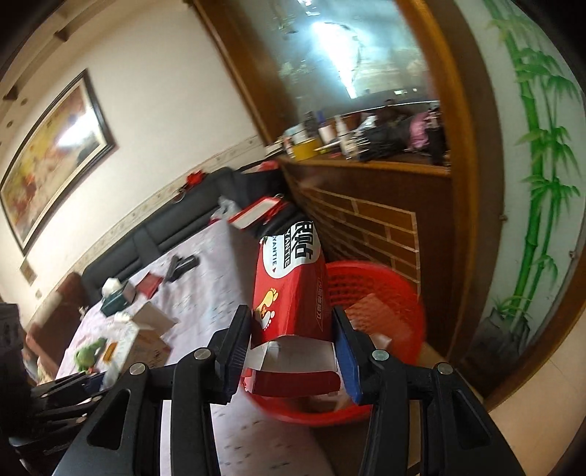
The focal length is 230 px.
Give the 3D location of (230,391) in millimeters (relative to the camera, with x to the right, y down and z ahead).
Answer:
(-21, 51, 69)

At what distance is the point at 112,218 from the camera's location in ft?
5.104

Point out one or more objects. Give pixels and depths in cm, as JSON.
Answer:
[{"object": "red basket", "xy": [381, 293], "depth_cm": 26.3}, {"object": "black sofa", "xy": [154, 234], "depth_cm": 151.8}, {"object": "red carton", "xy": [293, 289], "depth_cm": 9.9}]

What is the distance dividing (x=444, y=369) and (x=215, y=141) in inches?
76.33

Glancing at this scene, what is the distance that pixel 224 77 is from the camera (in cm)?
138.4

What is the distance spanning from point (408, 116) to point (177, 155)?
173.8 centimetres

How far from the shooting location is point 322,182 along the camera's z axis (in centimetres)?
70.8

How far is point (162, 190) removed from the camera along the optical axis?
1632 millimetres

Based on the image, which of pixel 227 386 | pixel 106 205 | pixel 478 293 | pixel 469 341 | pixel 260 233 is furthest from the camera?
pixel 106 205

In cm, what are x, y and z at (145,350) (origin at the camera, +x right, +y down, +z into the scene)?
(-10.7, 7.3, 13.1)

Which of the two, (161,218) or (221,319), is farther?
(161,218)

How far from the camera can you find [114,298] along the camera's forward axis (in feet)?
1.826

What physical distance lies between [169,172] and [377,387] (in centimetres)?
198.0

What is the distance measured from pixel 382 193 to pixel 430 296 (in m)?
0.301

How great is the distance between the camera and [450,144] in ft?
0.801

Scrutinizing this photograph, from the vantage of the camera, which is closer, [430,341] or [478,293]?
[478,293]

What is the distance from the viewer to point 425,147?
0.341 meters

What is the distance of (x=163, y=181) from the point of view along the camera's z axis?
5.276ft
